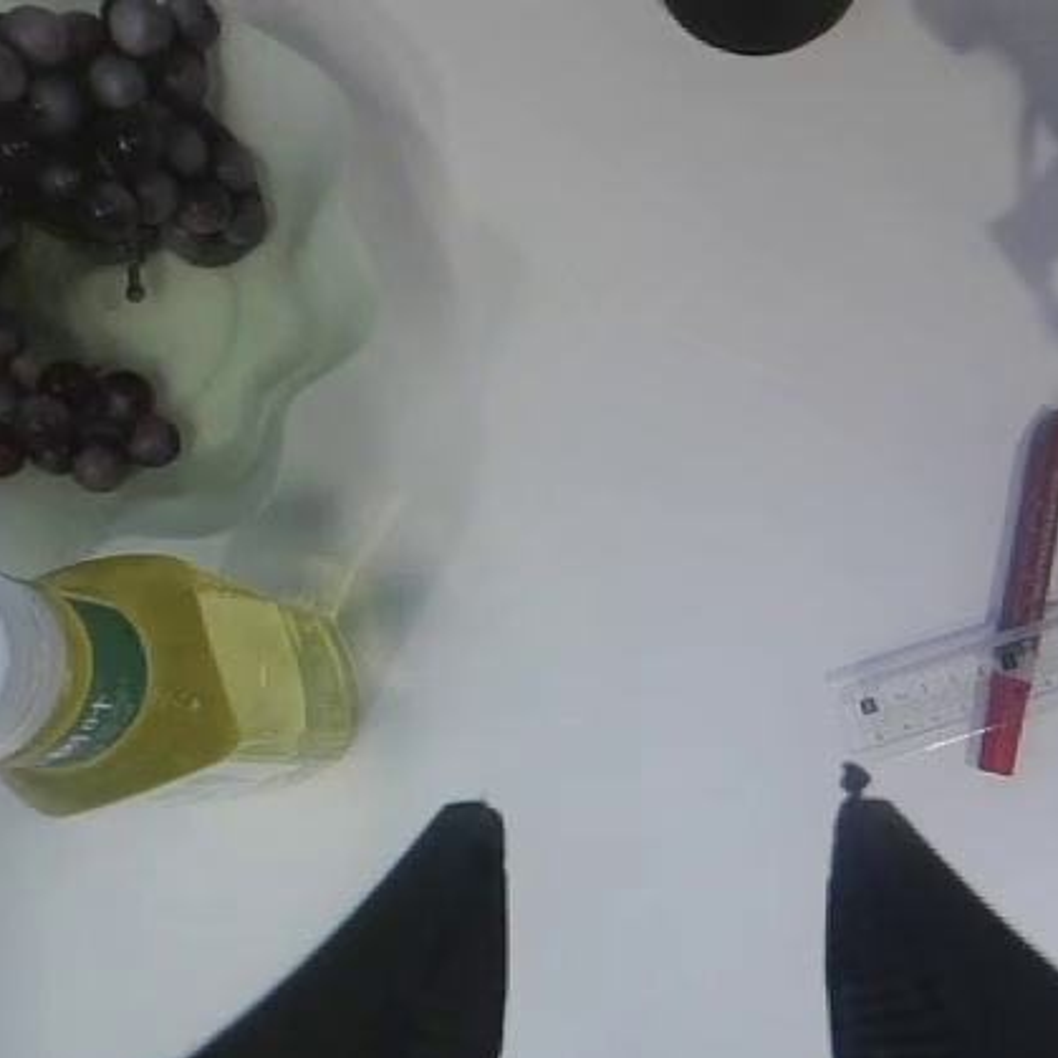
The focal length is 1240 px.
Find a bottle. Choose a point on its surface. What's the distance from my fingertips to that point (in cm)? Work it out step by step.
Where the fingertips would meet: pixel (667, 892), depth: about 12.0 cm
Bottle: pixel (112, 680), depth: about 28.0 cm
Ahead = object depth - fingertip depth = 28.0 - 12.0 = 16.0 cm
Right of the fingertips: about -12.1 cm
Down from the fingertips: about -0.6 cm
Straight-line distance = sqrt(ahead^2 + right^2 + down^2) = sqrt(16.0^2 + (-12.1)^2 + (-0.6)^2) = 20.1 cm
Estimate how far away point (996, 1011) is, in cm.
8.1
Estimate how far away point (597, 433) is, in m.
0.457
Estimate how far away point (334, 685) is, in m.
0.422
